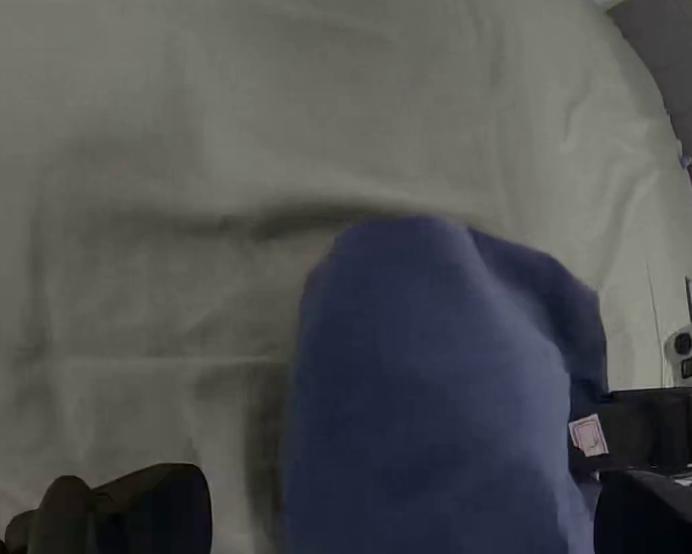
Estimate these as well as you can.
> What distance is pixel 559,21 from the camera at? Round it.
roughly 41 centimetres
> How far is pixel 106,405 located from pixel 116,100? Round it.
roughly 10 centimetres
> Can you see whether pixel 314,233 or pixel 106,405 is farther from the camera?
pixel 314,233
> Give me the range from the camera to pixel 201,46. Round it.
roughly 13 centimetres
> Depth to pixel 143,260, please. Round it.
roughly 11 centimetres
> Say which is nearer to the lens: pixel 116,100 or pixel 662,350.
pixel 116,100
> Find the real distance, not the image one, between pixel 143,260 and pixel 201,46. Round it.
roughly 9 centimetres
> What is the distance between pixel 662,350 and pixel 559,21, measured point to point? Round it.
roughly 48 centimetres
